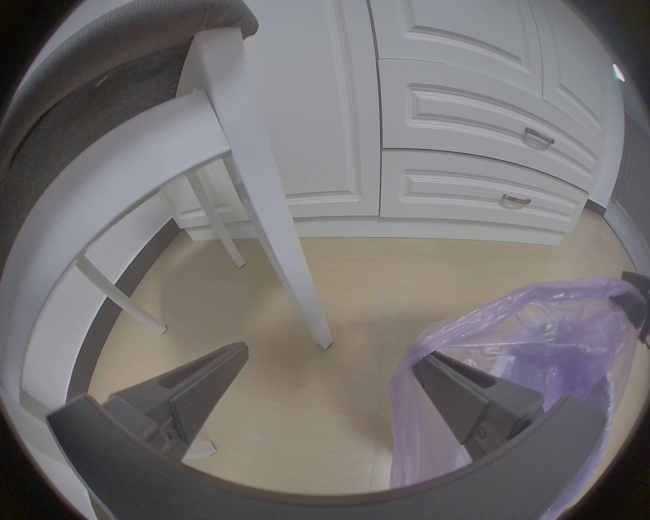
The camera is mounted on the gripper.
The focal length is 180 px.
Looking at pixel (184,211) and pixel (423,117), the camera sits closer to pixel (423,117).
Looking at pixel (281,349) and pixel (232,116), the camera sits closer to pixel (232,116).
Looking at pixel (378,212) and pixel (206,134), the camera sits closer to pixel (206,134).
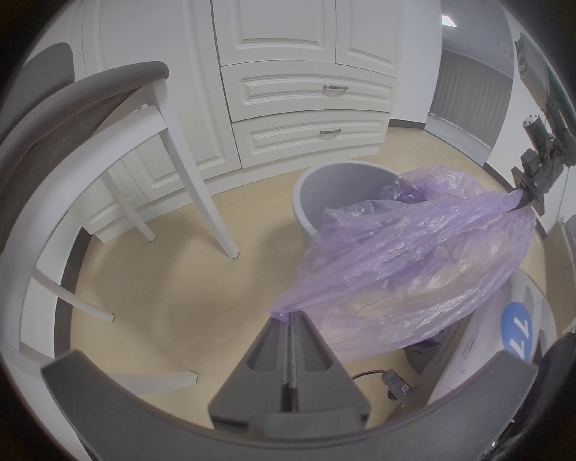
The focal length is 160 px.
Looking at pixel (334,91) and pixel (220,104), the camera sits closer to pixel (220,104).
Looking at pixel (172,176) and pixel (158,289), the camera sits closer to pixel (158,289).
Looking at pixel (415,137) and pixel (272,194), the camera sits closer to pixel (272,194).
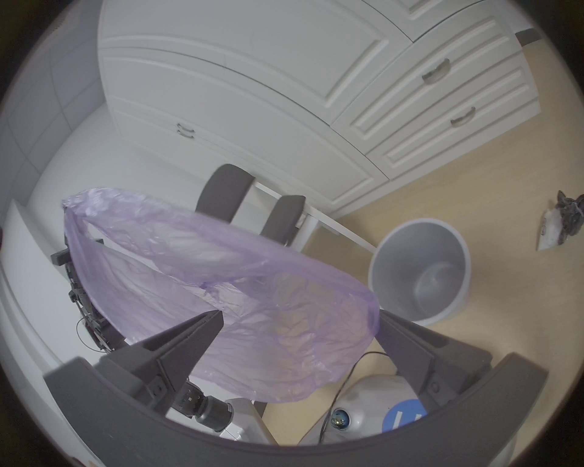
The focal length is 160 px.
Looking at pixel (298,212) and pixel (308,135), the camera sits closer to pixel (298,212).
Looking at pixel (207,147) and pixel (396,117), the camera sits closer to pixel (396,117).
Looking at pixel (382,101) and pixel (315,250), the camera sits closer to pixel (382,101).
